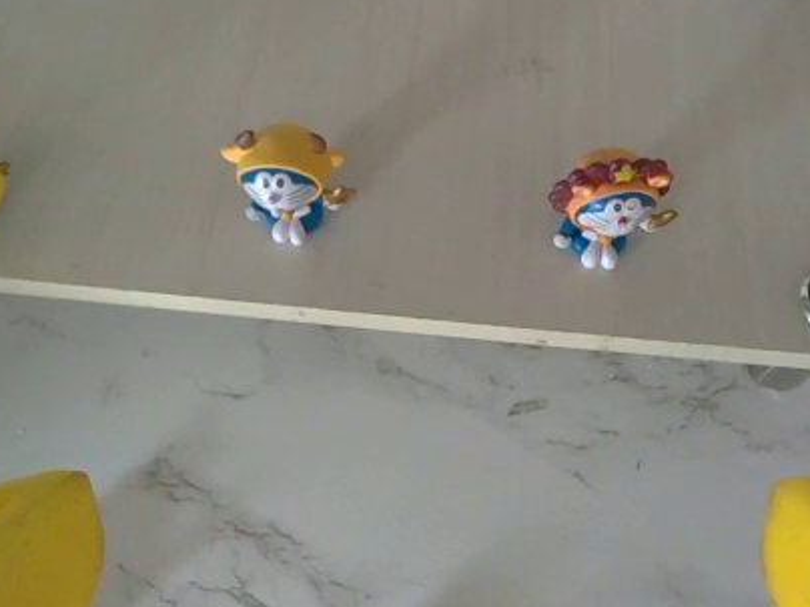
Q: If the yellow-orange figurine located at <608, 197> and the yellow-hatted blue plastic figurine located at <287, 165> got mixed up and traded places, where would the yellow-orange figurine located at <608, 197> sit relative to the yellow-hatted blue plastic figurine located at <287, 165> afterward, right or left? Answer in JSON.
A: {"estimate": "left"}
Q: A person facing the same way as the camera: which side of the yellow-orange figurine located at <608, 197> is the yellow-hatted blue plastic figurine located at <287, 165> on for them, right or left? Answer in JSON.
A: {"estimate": "left"}
